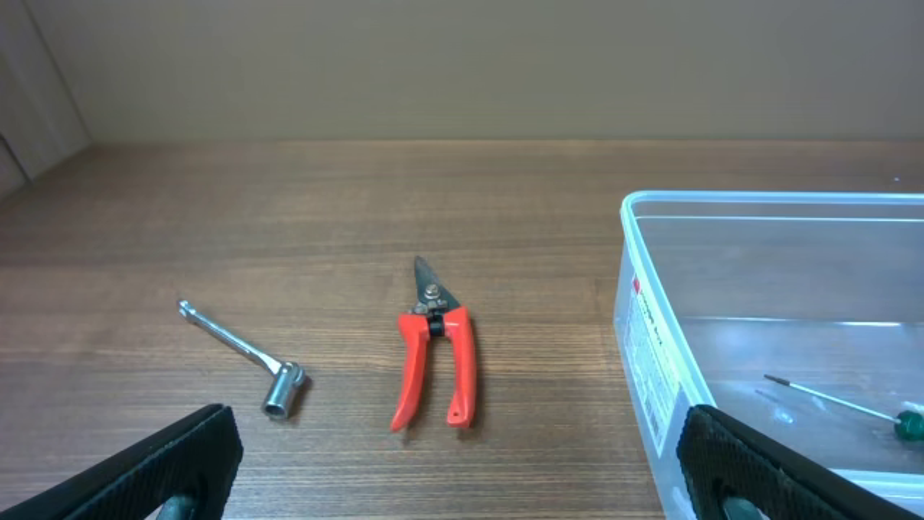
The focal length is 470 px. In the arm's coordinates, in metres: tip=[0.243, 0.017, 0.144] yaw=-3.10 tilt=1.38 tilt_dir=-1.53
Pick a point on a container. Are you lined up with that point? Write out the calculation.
Container: at (771, 279)
Spot straight below the gripper: below the picture
Error right in the picture: about 0.205 m
Error up in the picture: about 0.186 m
Picture right, in the arm's axes = (cos(yaw), sin(yaw)) = (cos(-3.10), sin(-3.10)) = (-0.999, -0.042)
Picture up, in the arm's axes = (-sin(yaw), cos(yaw)) = (0.042, -0.999)
Move = error right * picture right + error up * picture up = 0.205 * (-0.999, -0.042) + 0.186 * (0.042, -0.999) = (-0.197, -0.194) m
Goal = tip + move = (0.243, 0.017) + (-0.197, -0.194) = (0.046, -0.177) m
Length of the move = sqrt((-0.197)^2 + (-0.194)^2) = 0.276 m
Lined up (within 0.02 m)? 0.276 >= 0.02, so no
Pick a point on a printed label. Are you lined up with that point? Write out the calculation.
Printed label: at (659, 383)
Spot straight below the gripper: below the picture
Error right in the picture: about 0.088 m
Error up in the picture: about 0.080 m
Picture right, in the arm's axes = (cos(yaw), sin(yaw)) = (cos(-3.10), sin(-3.10)) = (-0.999, -0.042)
Picture up, in the arm's axes = (-sin(yaw), cos(yaw)) = (0.042, -0.999)
Move = error right * picture right + error up * picture up = 0.088 * (-0.999, -0.042) + 0.080 * (0.042, -0.999) = (-0.085, -0.084) m
Goal = tip + move = (0.243, 0.017) + (-0.085, -0.084) = (0.158, -0.067) m
Length of the move = sqrt((-0.085)^2 + (-0.084)^2) = 0.120 m
Lined up (within 0.02 m)? 0.120 >= 0.02, so no
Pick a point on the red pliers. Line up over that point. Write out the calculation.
Red pliers: at (438, 317)
Spot straight below the gripper: below the picture
Error right in the picture: about -0.020 m
Error up in the picture: about 0.191 m
Picture right, in the arm's axes = (cos(yaw), sin(yaw)) = (cos(-3.10), sin(-3.10)) = (-0.999, -0.042)
Picture up, in the arm's axes = (-sin(yaw), cos(yaw)) = (0.042, -0.999)
Move = error right * picture right + error up * picture up = -0.020 * (-0.999, -0.042) + 0.191 * (0.042, -0.999) = (0.028, -0.190) m
Goal = tip + move = (0.243, 0.017) + (0.028, -0.190) = (0.271, -0.173) m
Length of the move = sqrt(0.028^2 + (-0.190)^2) = 0.192 m
Already lined up (within 0.02 m)? 0.192 >= 0.02, so no
